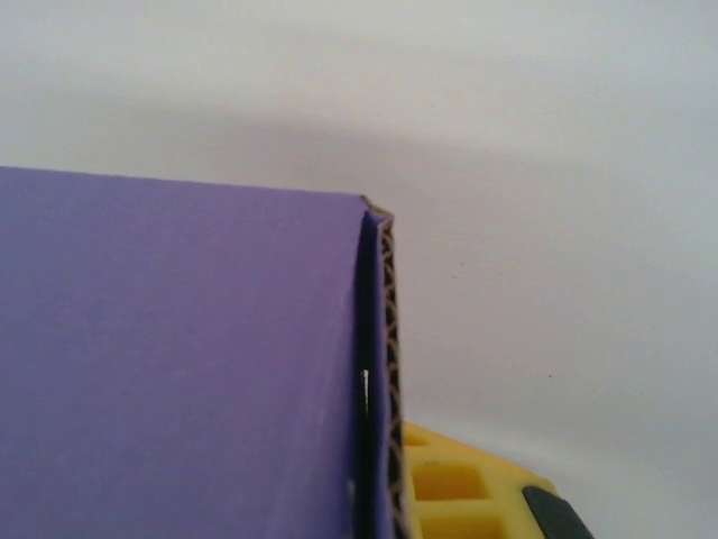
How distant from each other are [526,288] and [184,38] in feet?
0.908

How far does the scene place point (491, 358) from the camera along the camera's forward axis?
20.9 centimetres

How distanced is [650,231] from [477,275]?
3.74 inches

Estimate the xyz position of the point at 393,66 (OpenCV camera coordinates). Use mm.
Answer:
(20, -129, 279)

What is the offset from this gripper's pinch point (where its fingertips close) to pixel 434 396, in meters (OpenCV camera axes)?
(0.033, 0.024, 0.111)

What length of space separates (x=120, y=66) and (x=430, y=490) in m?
0.330

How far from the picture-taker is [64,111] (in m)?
0.281

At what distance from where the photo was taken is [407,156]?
0.253 meters

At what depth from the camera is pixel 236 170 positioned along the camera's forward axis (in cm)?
25.6

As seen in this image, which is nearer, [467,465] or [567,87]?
[467,465]

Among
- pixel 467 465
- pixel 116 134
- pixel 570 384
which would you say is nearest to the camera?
pixel 467 465

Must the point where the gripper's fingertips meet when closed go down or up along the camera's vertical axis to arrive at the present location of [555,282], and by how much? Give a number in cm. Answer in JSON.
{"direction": "up", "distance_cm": 2.9}

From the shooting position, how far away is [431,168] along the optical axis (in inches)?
9.82

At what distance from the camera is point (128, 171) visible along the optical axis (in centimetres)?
26.1

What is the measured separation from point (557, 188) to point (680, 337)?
0.313 feet

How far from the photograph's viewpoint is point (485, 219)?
0.236 metres

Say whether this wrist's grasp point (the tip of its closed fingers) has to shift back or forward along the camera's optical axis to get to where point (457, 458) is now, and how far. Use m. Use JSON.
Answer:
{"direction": "back", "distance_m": 0.020}

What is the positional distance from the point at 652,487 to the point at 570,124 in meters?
0.191

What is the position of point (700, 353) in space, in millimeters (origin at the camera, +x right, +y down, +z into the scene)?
(160, 40, 204)

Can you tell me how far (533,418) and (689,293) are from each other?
10.2cm

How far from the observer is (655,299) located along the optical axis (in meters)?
0.215

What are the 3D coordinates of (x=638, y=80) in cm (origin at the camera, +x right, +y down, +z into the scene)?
(16.8, -11.4, 26.2)

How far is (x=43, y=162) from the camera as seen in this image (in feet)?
0.875

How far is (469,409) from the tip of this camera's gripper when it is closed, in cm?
12.2

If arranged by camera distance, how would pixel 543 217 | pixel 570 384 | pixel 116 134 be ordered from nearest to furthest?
pixel 570 384, pixel 543 217, pixel 116 134

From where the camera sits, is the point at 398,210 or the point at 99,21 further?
the point at 99,21

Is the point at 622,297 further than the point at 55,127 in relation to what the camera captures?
No
